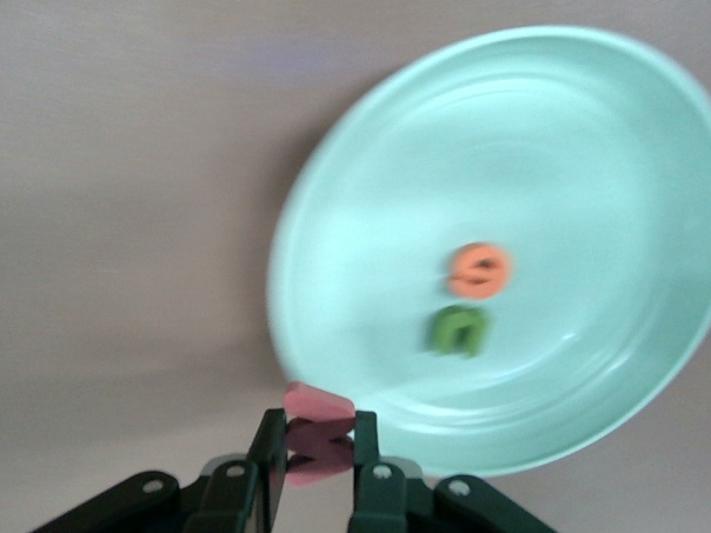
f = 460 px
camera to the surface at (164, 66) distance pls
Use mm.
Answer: Approx. 168 mm.
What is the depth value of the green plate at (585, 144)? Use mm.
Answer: Approx. 192 mm.
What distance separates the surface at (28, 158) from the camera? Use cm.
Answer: Approx. 17.2 cm.
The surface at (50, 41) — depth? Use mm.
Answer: Approx. 160 mm.
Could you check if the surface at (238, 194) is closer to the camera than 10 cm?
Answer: No.
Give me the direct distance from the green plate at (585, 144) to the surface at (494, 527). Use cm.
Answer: Approx. 15.9 cm.
